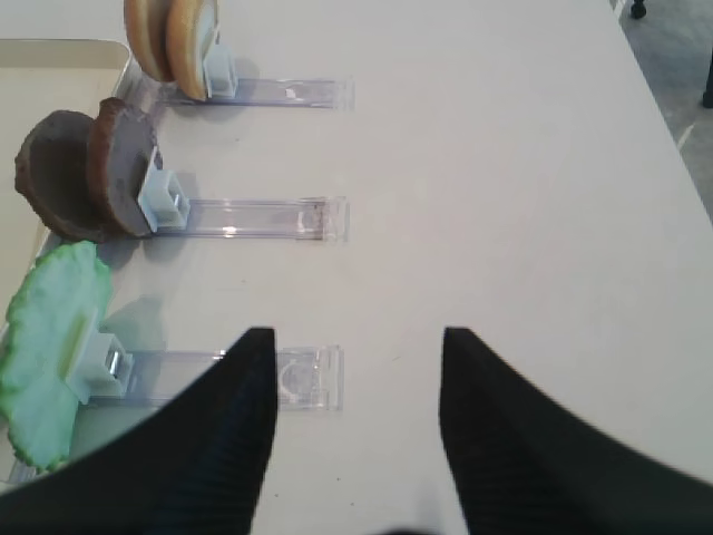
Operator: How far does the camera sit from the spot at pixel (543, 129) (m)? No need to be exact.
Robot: That's 0.45 metres.
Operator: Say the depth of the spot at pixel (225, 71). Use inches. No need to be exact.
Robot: Estimated at 17 inches.
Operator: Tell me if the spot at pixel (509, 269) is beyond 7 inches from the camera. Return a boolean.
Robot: True
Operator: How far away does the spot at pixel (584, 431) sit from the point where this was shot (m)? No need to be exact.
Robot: Around 0.08 metres.
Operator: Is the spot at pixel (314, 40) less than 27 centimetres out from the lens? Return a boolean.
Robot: False
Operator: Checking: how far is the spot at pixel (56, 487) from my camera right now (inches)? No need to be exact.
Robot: Maybe 2 inches.
